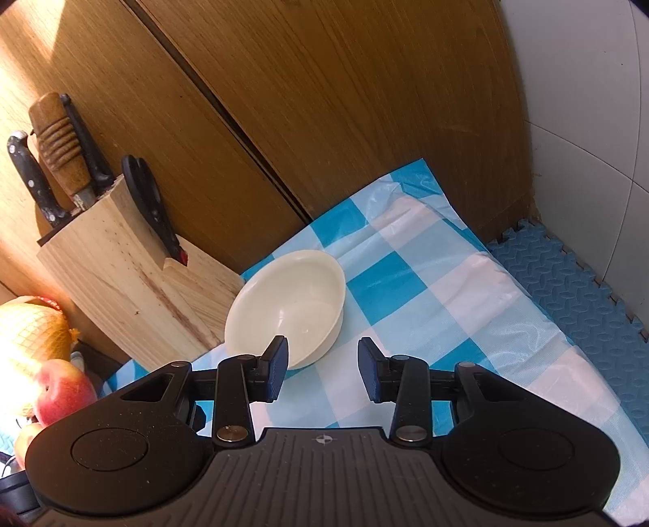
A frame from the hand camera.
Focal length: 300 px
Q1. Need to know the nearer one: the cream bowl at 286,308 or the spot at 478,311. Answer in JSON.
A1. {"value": "spot at 478,311"}

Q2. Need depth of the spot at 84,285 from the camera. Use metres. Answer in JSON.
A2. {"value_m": 0.224}

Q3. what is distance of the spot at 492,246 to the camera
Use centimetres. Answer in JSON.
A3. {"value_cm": 53.4}

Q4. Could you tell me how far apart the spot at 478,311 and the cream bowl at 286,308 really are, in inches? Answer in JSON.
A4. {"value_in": 6.6}

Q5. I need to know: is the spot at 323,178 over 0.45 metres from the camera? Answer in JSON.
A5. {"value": false}

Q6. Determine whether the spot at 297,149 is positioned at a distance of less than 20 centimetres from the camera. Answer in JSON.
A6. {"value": false}

